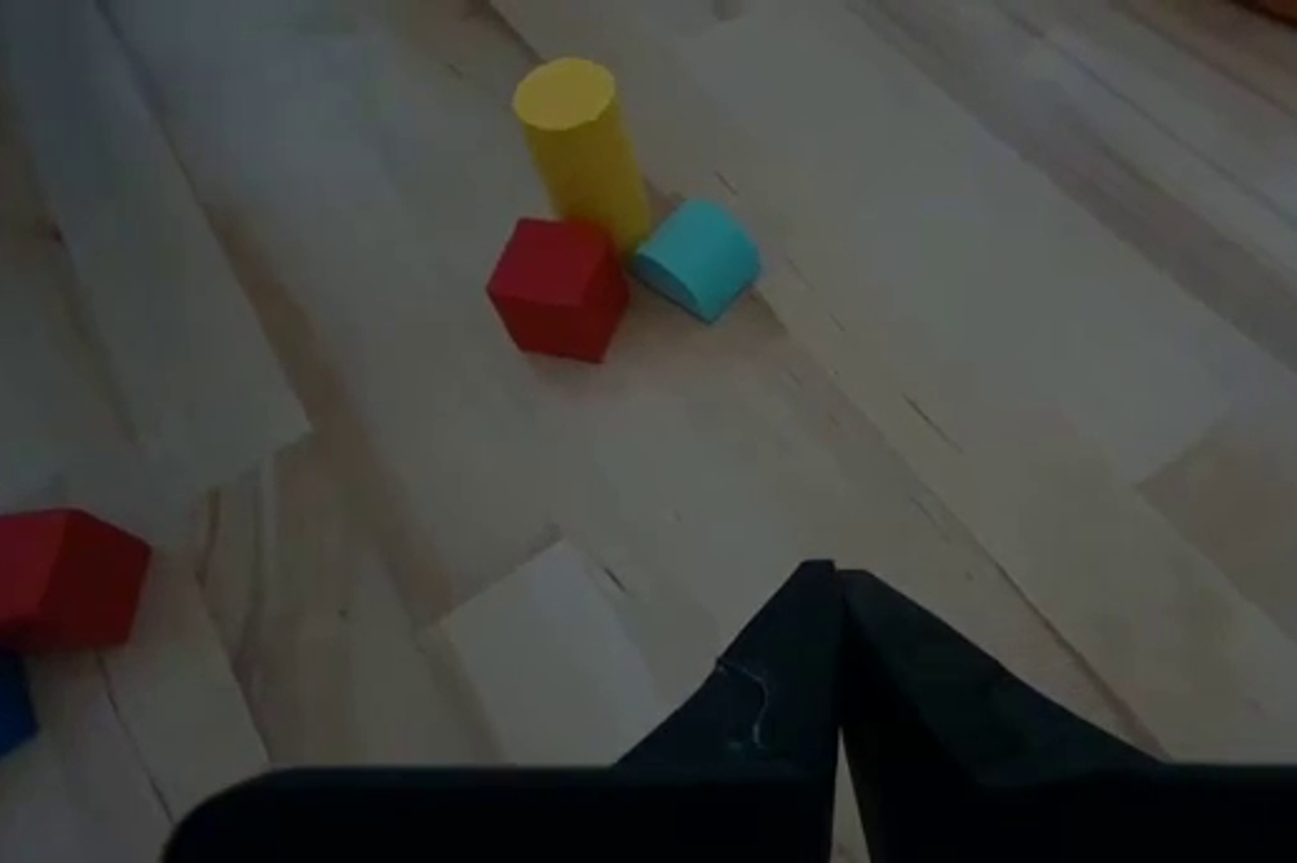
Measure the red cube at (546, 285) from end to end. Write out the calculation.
True size ≈ 4.2 cm
Opposite edges: (492, 276), (625, 299)
Size in the image = √((625 − 492)² + (299 − 276)²) = 135 px
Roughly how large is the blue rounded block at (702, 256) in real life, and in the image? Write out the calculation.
True size ≈ 3.3 cm
Opposite edges: (668, 294), (736, 220)
Size in the image = √((736 − 668)² + (294 − 220)²) = 100 px
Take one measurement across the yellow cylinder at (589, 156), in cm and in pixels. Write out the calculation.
True size ≈ 2.7 cm
Opposite edges: (540, 170), (629, 145)
Size in the image = √((629 − 540)² + (170 − 145)²) = 92 px
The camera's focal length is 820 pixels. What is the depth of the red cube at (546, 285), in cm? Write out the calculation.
Distance = focal length × true size ÷ size in the image = 820 × 4.2 ÷ 135 = 25.5 cm
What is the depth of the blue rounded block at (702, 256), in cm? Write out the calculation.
Distance = focal length × true size ÷ size in the image = 820 × 3.3 ÷ 100 = 27.1 cm
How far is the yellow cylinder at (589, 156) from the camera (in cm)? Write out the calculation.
Distance = focal length × true size ÷ size in the image = 820 × 2.7 ÷ 92 = 24.1 cm
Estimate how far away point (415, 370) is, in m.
0.264
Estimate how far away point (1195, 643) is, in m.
0.213
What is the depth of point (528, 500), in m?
0.241
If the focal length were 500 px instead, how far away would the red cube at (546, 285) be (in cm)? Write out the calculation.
Distance = focal length × true size ÷ size in the image = 500 × 4.2 ÷ 135 = 15.6 cm
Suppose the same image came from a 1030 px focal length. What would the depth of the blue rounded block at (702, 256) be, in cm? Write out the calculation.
Distance = focal length × true size ÷ size in the image = 1030 × 3.3 ÷ 100 = 34.0 cm
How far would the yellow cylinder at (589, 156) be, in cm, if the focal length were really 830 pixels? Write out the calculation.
Distance = focal length × true size ÷ size in the image = 830 × 2.7 ÷ 92 = 24.4 cm
